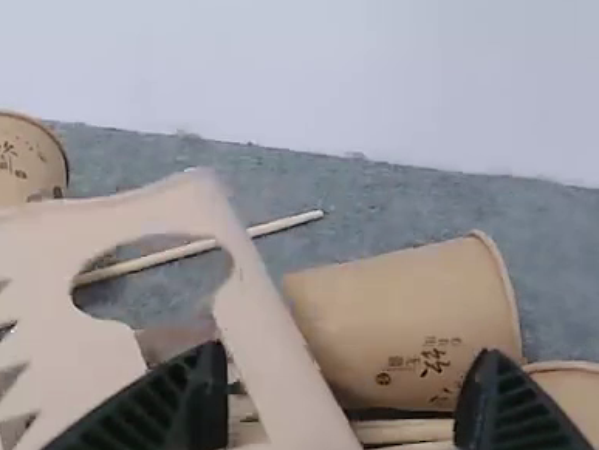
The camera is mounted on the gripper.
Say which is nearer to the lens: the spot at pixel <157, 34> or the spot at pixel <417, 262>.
the spot at pixel <417, 262>
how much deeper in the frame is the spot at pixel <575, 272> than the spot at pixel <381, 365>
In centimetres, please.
13.2cm
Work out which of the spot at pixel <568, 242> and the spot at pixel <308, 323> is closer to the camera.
the spot at pixel <308, 323>
